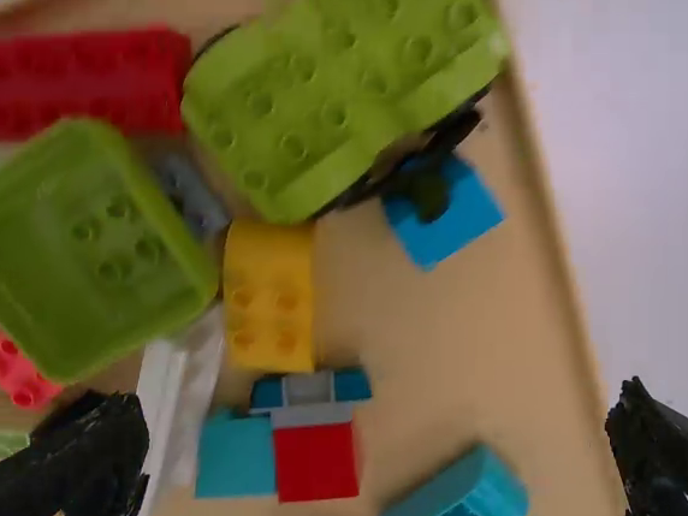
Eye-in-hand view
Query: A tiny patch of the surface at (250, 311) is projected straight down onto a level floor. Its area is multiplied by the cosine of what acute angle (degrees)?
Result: 3°
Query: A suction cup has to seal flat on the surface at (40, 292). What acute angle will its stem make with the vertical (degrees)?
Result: 61°
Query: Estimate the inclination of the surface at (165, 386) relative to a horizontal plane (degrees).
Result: 3°
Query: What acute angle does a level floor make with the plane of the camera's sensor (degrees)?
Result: 20°
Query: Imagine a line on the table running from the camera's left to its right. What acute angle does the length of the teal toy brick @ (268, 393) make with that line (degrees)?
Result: 8°
